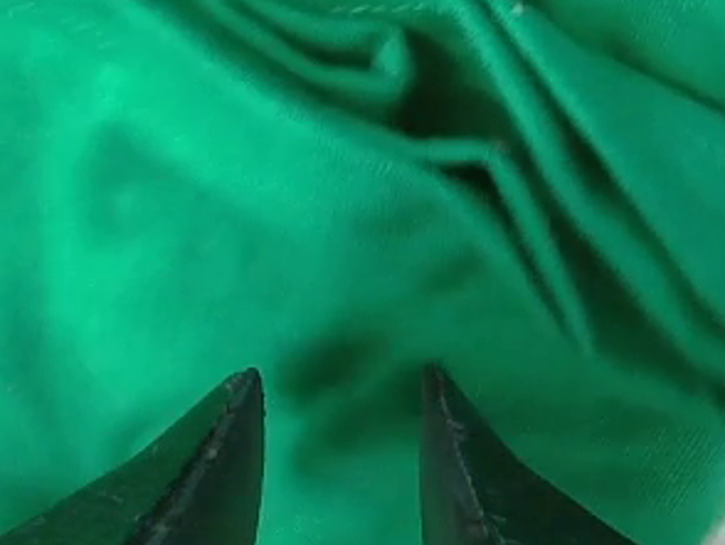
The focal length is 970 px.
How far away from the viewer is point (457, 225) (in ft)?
0.448

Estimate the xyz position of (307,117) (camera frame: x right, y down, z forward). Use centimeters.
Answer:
(-0.8, -2.2, 13.5)

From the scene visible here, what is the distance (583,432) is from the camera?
0.147m

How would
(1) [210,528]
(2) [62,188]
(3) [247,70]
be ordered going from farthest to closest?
(2) [62,188], (3) [247,70], (1) [210,528]

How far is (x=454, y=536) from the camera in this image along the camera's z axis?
0.096 metres

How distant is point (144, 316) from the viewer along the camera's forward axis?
159mm

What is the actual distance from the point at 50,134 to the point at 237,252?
0.117ft

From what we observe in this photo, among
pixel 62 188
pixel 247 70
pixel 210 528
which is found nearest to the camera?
pixel 210 528

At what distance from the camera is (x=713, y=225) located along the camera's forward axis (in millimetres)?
128

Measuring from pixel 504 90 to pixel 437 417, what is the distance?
4.3cm

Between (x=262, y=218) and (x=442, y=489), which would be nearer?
(x=442, y=489)

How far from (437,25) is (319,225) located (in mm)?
33

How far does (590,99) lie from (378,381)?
55 mm

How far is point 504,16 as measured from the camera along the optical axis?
0.401 ft

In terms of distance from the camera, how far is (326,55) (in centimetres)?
13.4

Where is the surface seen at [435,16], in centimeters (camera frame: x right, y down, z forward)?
(1.0, -3.4, 12.8)

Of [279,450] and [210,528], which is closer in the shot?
[210,528]

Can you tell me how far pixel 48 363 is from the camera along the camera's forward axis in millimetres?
174

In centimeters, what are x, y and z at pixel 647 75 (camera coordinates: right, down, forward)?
(3.6, -2.5, 12.3)

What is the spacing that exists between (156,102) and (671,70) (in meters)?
0.072

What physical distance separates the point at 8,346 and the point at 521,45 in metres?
0.107

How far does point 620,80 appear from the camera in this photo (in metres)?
0.123

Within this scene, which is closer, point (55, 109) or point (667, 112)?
point (667, 112)
